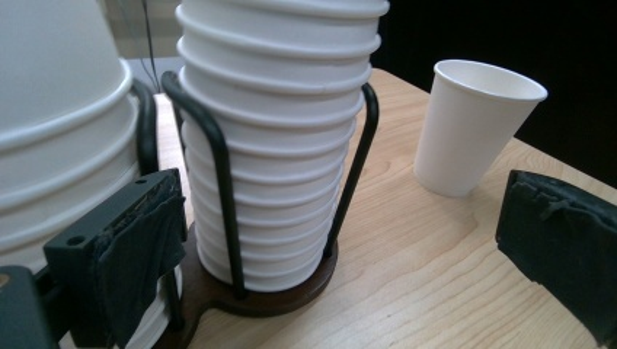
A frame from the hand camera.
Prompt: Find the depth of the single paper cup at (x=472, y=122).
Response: 0.256 m

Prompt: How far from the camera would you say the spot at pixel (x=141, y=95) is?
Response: 0.117 m

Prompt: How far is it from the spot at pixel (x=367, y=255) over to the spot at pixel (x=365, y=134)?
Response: 0.111 m

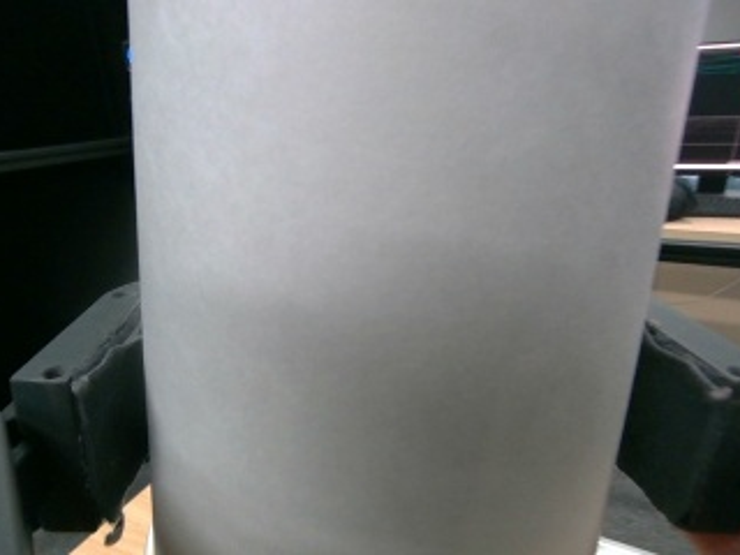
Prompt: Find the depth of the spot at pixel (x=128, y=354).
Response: 0.071 m

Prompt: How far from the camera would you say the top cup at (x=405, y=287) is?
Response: 0.049 m

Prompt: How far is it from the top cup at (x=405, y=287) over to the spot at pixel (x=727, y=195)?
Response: 1.880 m

